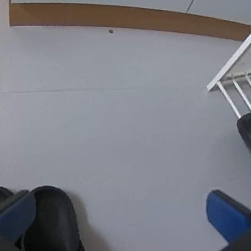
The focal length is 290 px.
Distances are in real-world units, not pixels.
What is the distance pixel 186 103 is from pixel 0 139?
462 mm

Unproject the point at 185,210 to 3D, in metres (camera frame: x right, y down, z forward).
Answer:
(0.128, 0.181, 0.581)

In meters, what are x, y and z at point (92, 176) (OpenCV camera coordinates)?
(-0.066, 0.103, 0.567)

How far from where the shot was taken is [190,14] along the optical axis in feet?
2.62

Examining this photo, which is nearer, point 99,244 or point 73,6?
point 99,244

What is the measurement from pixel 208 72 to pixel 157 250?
531 millimetres

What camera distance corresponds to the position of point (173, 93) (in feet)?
2.40

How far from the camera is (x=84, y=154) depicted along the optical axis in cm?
58.5

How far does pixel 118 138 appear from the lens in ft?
2.05

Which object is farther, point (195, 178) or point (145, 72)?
point (145, 72)

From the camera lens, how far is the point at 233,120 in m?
0.75

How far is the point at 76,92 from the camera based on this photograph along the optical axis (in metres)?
0.66

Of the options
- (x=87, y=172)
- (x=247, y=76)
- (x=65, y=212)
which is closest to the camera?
(x=65, y=212)

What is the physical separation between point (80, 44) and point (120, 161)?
1.124 feet

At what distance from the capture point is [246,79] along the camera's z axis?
0.83 m

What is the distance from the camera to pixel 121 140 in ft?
2.05

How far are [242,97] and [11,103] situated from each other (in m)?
0.62

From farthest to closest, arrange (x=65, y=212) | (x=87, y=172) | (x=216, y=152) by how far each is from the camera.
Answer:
1. (x=216, y=152)
2. (x=87, y=172)
3. (x=65, y=212)

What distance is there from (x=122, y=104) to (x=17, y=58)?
0.29 m

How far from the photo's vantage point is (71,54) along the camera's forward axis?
0.71 metres

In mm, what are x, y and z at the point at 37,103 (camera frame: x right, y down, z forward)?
(-197, -48, 614)

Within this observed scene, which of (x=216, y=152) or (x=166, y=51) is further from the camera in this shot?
(x=166, y=51)

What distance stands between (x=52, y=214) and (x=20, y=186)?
9.1 centimetres
